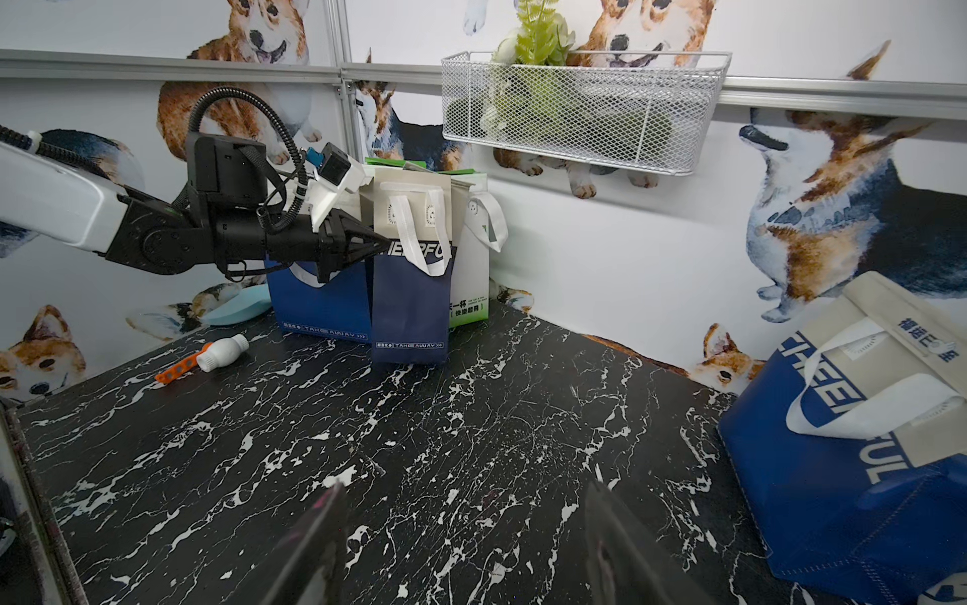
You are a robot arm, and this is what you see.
Query: tcp to the bag at (x=847, y=450) along the approach axis, how far
[cm]
Result: About 16.8cm
Query: lateral offset of the bag at (x=847, y=450) from the gripper fingers? [cm]
Result: Right: 35.4cm
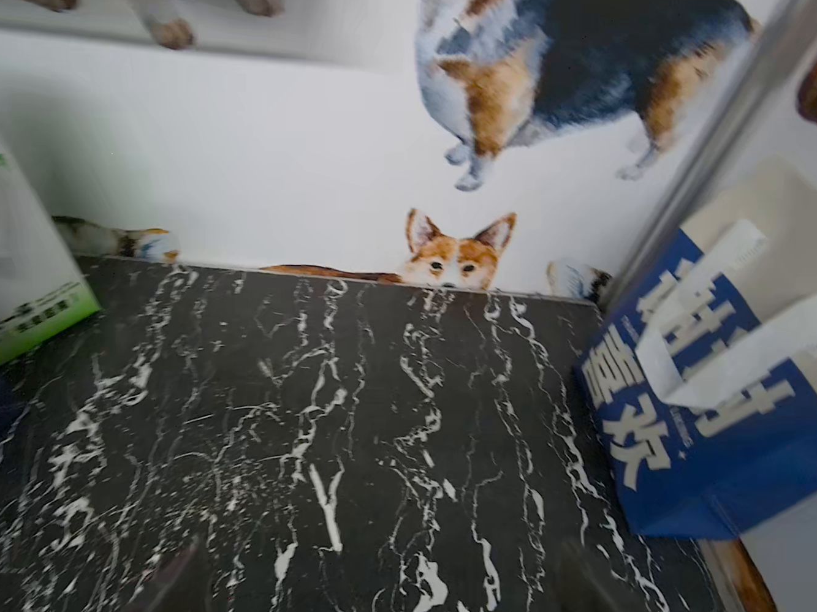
Query: tcp to the bag at (x=741, y=410) along the approach axis, how far
[cm]
Result: About 18.4cm
Query: lateral offset of the white handle at (x=810, y=326) from the gripper fingers? [cm]
Result: Right: 27.9cm
